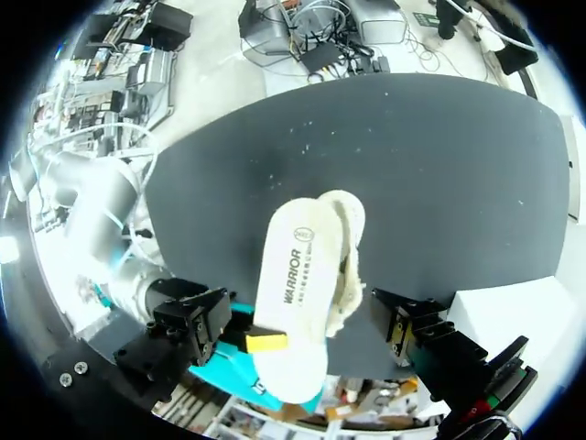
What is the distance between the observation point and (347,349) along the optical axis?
0.38 meters

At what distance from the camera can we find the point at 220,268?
0.43m

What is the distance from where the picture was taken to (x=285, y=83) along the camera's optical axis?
0.82 metres

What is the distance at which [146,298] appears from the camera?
174 millimetres

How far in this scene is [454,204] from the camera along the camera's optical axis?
0.718ft

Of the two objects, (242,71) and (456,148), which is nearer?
(456,148)

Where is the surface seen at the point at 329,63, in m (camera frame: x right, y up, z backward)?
(0.153, 0.800, -0.702)

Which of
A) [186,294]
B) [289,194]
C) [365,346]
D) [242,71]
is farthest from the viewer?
[242,71]

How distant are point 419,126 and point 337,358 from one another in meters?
0.52

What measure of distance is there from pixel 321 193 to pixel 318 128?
0.325 feet

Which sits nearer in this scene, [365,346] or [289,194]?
[289,194]

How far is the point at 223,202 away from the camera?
36.0cm

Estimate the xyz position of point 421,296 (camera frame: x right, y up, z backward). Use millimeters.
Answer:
(220, -127, -278)

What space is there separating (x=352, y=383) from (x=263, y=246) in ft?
5.41

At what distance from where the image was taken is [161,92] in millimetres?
1120

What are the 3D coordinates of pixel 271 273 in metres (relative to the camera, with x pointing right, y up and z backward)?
(-0.024, -0.043, -0.167)

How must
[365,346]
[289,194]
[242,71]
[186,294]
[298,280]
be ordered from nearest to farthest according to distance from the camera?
[298,280]
[186,294]
[289,194]
[365,346]
[242,71]

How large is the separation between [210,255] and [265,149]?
28.1cm

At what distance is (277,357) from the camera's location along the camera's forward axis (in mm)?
170

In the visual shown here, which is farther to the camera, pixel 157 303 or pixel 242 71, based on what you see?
pixel 242 71

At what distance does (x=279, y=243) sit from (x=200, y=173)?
30.2cm

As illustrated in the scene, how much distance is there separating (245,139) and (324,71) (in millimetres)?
787

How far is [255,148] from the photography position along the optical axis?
0.30 metres
